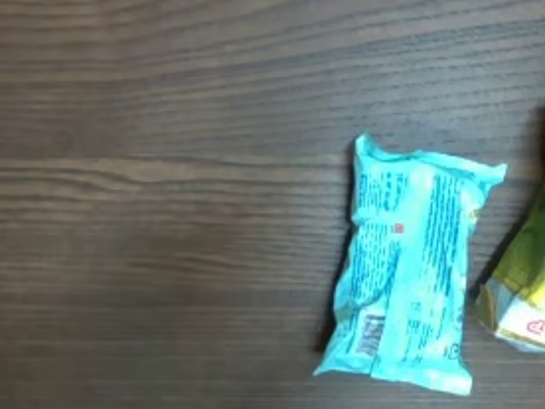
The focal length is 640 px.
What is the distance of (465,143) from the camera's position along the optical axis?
0.347 meters

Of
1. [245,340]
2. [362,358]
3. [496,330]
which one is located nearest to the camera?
[496,330]

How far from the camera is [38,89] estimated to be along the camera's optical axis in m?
0.363

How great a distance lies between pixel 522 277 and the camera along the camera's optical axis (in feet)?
0.985

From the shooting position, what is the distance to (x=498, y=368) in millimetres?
344

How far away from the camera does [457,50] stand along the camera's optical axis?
34.8 centimetres

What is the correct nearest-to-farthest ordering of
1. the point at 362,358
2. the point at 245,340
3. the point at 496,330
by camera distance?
the point at 496,330 → the point at 362,358 → the point at 245,340

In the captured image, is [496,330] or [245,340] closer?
[496,330]

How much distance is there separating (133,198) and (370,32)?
0.157m

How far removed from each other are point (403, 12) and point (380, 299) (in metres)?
0.156

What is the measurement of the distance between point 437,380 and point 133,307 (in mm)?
169

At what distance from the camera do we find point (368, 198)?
324mm

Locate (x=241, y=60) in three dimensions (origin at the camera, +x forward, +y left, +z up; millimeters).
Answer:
(356, 15, 77)

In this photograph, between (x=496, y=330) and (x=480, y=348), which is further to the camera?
(x=480, y=348)

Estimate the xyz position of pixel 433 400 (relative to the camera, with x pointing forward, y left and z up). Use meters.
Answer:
(0.346, -0.090, -0.110)

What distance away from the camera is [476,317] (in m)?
0.345

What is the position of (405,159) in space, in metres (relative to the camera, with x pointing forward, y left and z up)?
(0.320, -0.068, 0.023)

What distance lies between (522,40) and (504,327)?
16.0 cm

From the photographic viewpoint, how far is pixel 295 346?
0.352 m

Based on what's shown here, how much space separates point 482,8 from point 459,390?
209 millimetres

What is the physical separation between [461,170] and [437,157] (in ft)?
0.047

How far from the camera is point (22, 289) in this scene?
0.362 m
